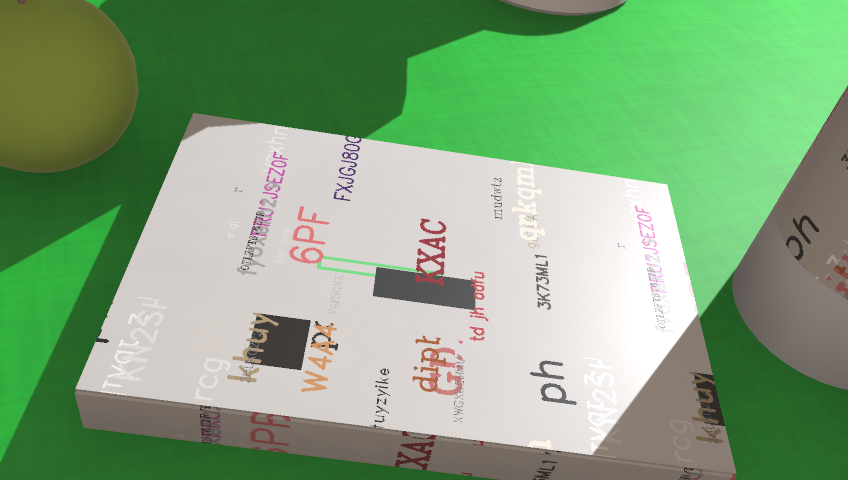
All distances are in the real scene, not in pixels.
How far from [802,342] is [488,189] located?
0.130 metres

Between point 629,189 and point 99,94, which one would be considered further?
point 629,189

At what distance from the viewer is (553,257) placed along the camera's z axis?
30.6 cm

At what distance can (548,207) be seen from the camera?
32.6 cm

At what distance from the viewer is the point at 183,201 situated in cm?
29.8

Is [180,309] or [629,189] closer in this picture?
[180,309]

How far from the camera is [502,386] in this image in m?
0.261

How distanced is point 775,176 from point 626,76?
3.71 inches

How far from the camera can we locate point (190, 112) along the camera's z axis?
365 millimetres

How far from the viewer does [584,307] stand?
0.953 feet

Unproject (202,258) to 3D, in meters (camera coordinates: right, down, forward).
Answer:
(-0.075, 0.006, 0.280)

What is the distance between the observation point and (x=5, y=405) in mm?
252

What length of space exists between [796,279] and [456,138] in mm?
158

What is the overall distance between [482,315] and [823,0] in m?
0.402

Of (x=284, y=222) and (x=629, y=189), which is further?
(x=629, y=189)

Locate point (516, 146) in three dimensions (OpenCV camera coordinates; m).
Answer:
(0.043, -0.043, 0.382)

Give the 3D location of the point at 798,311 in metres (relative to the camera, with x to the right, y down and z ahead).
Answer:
(0.136, 0.026, 0.299)

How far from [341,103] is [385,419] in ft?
0.605

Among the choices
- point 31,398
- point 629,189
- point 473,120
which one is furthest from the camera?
point 473,120

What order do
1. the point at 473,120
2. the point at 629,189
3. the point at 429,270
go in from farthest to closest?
1. the point at 473,120
2. the point at 629,189
3. the point at 429,270

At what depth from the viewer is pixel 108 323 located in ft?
0.840

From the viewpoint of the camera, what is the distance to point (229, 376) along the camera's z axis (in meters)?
0.249

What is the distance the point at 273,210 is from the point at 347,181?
0.108ft
